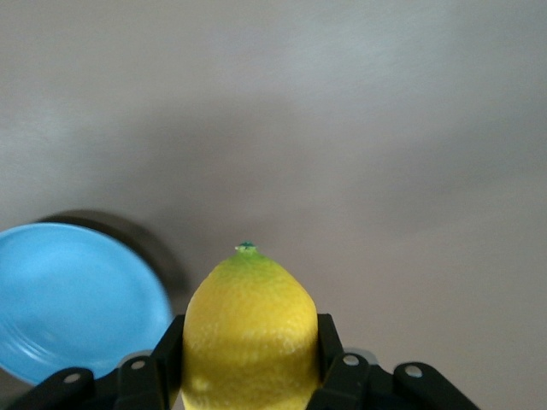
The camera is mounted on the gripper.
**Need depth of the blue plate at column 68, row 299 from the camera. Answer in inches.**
~13.5 inches

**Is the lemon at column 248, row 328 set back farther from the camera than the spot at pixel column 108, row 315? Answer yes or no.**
no

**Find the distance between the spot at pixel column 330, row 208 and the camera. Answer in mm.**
~319 millimeters

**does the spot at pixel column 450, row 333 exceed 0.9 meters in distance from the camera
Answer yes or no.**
no

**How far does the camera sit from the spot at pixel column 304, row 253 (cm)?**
~33.4 centimeters

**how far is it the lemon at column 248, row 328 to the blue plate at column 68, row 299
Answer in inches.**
~12.0 inches

